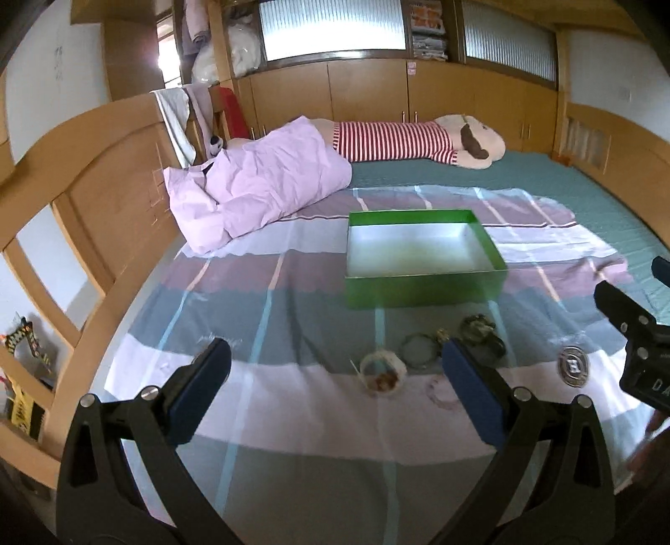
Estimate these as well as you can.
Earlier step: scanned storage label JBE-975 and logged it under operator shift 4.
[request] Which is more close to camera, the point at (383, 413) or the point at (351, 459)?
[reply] the point at (351, 459)
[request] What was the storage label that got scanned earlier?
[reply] JBE-975
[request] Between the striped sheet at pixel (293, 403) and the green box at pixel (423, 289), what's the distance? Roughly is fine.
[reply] 26 centimeters
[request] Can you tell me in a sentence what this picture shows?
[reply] Black robot grippers are in front of a wooden-framed bed that has an open box, several small ring-shaped items, a bundled pinkish cloth and a long plush toy on it.
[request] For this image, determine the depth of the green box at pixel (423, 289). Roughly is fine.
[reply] 39 centimeters
